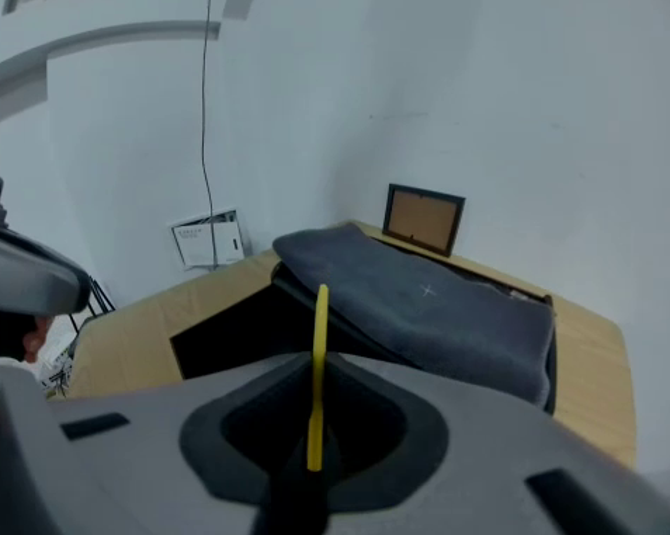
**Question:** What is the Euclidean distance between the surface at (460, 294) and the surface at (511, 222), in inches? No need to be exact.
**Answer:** approx 9 in

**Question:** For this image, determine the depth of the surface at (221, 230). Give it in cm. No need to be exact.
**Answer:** It's roughly 76 cm from the lens.

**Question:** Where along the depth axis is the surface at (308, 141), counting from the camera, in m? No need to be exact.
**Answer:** It's 0.53 m away.

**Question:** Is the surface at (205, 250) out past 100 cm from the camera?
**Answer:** no

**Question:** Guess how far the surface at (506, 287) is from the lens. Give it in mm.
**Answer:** I'd estimate 183 mm.

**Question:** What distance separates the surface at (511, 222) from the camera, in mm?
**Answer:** Looks like 275 mm.

